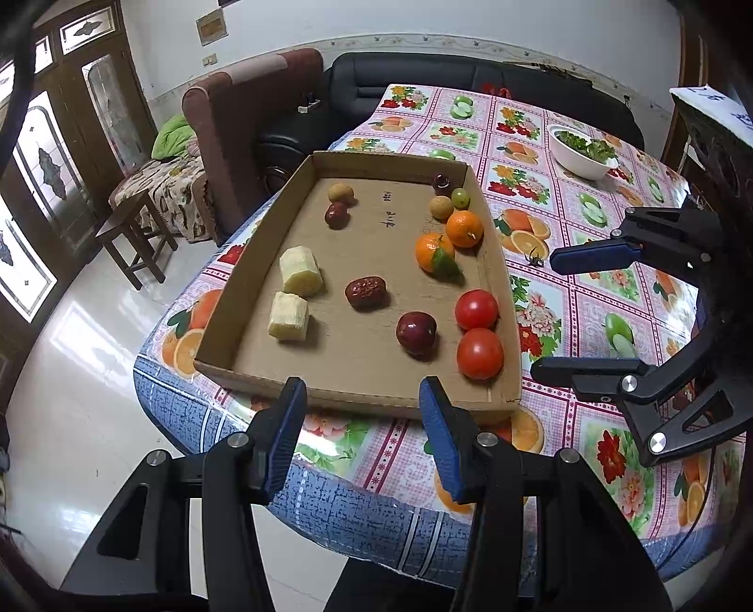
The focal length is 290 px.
- After spinning the image a half circle, would the shallow cardboard tray seen at column 498, row 282 lie left or right of centre?
A: left
B: right
- A
- A laser rangefinder at the camera fires one pulse that strikes both the wrinkled red date and the small dark fruit seen at column 441, row 182. Does the reflection off the wrinkled red date come back later?
A: no
B: yes
- A
- If you set aside whichever of the green grape seen at column 460, row 198 and the dark red plum is farther from the camera, is the green grape seen at column 460, row 198 what remains?
A: yes
B: no
- B
